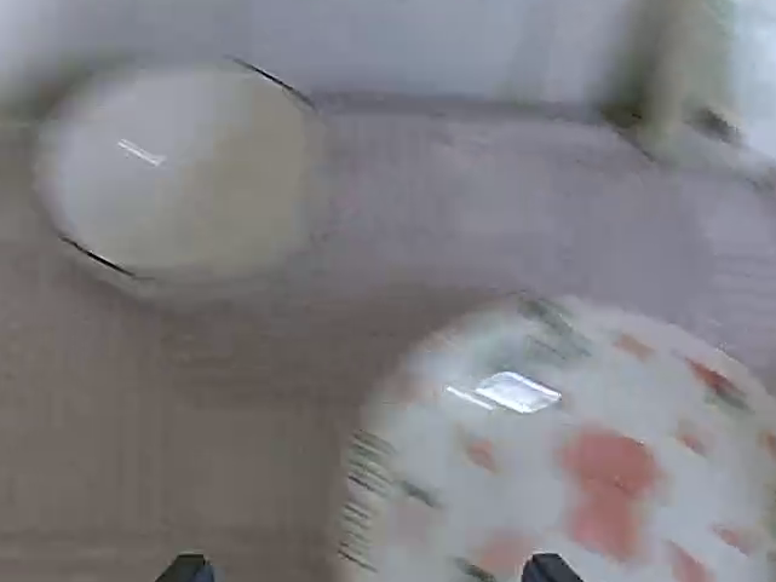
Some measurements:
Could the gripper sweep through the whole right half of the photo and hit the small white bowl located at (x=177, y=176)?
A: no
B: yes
A
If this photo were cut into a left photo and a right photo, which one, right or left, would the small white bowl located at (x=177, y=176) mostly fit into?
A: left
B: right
A
